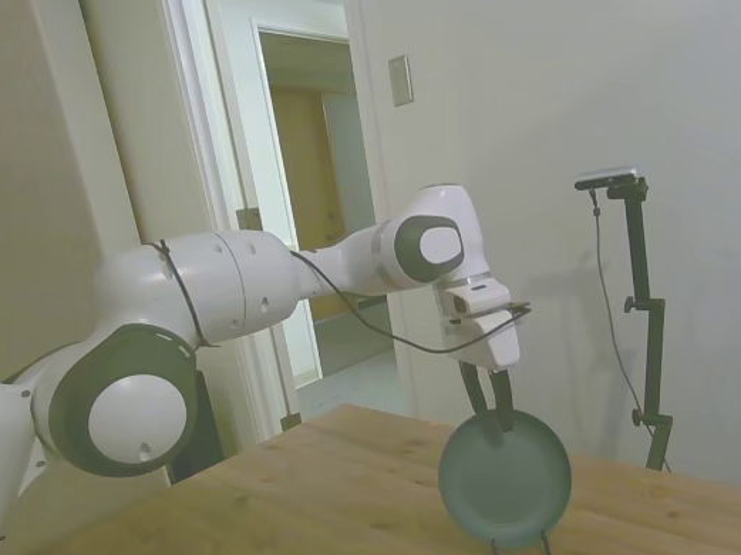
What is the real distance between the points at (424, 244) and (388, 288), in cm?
8.7
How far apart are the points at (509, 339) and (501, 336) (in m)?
0.012
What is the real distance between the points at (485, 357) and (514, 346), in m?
0.045
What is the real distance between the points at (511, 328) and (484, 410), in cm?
19.4
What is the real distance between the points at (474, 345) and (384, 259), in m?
0.178
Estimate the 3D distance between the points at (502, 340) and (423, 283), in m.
0.126
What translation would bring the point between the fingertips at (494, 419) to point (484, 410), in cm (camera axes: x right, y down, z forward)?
-1.1, -0.8, 3.8
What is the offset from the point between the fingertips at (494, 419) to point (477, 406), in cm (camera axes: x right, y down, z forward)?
-2.2, -1.5, 3.4
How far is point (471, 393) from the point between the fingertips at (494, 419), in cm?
5.7
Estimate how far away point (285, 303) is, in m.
0.562
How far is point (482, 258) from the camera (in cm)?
77.7
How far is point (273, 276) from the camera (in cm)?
54.3
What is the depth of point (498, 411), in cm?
78.0
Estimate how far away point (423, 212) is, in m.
0.713
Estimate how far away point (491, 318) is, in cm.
72.1
